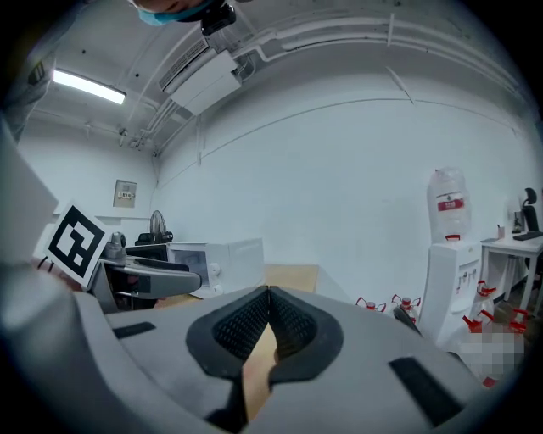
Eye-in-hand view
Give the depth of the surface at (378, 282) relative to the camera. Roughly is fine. about 71 centimeters
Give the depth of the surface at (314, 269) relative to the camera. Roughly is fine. about 82 centimeters
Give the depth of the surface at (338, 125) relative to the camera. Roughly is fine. about 86 centimeters
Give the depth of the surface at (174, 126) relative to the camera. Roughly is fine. about 176 centimeters
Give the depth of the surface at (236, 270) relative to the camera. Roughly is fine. about 42 centimeters
